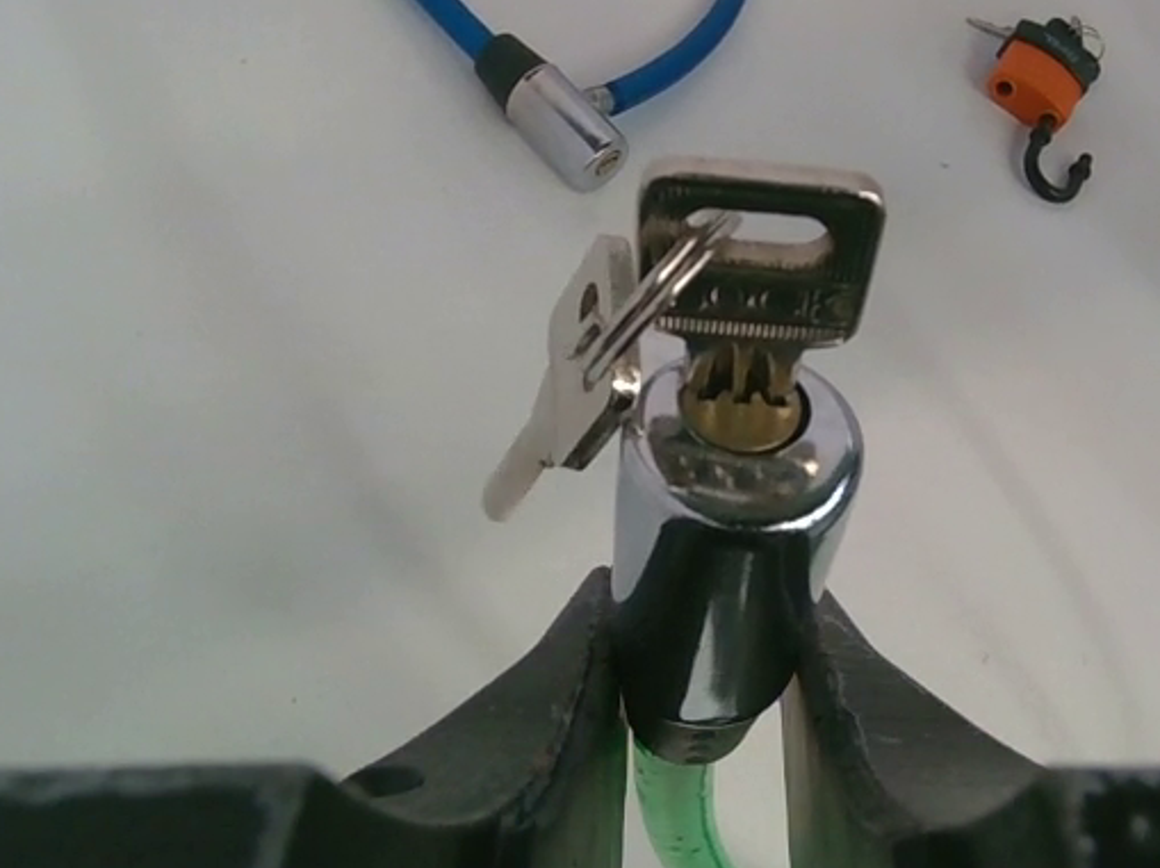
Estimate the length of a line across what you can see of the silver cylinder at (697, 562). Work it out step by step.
Actual span ~ 2.2 cm
Opposite edges: (613, 555), (826, 574)
Span in pixels = sqrt((826 - 613)**2 + (574 - 555)**2) = 214 px
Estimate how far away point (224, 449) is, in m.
0.268
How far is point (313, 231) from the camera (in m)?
0.307
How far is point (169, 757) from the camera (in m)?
0.232
